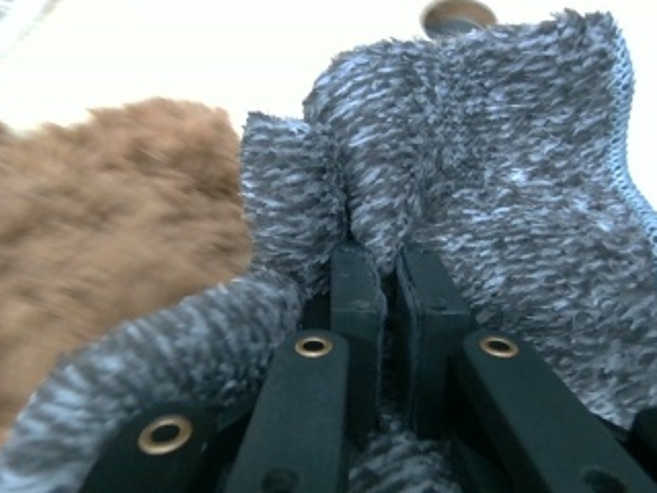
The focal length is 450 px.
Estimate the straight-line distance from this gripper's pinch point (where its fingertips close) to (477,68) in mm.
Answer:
67

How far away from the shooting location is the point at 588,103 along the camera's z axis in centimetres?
12.8

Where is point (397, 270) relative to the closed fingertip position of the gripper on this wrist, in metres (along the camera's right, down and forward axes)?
(0.002, -0.001, -0.017)

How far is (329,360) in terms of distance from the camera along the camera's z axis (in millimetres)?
67

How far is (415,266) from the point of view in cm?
9.3

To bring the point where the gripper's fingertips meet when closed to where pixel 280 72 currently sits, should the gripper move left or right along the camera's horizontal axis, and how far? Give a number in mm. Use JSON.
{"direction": "left", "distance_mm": 42}

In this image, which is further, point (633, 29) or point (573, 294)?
point (633, 29)

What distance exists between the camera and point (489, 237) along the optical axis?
4.55 inches

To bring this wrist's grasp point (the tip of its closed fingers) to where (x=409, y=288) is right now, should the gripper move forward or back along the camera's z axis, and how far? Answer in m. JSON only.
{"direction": "back", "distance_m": 0.026}

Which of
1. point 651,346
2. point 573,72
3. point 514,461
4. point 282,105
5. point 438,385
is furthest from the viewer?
point 282,105

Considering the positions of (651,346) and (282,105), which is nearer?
(651,346)

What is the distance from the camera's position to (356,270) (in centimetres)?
9.0

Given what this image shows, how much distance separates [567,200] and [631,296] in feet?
0.10

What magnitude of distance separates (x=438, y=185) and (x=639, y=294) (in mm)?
56

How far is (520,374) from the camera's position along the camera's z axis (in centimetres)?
6.3

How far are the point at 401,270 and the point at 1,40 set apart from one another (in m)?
0.34

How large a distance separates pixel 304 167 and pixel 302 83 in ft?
0.65

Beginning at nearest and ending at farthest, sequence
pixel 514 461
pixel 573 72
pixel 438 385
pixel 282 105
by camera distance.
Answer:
pixel 514 461
pixel 438 385
pixel 573 72
pixel 282 105

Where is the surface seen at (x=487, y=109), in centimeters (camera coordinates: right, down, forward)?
(4.7, -4.0, 12.9)

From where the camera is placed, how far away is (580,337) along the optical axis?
0.330 feet

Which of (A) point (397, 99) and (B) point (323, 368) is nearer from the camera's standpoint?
(B) point (323, 368)

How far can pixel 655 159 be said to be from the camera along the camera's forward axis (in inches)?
9.39

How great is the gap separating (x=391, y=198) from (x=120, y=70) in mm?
259

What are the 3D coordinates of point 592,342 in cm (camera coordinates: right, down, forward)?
(6.1, 2.2, 10.0)

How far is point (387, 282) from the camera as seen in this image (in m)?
0.10

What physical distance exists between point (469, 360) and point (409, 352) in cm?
1.5

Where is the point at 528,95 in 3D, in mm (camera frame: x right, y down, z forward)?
(59, -44, 129)
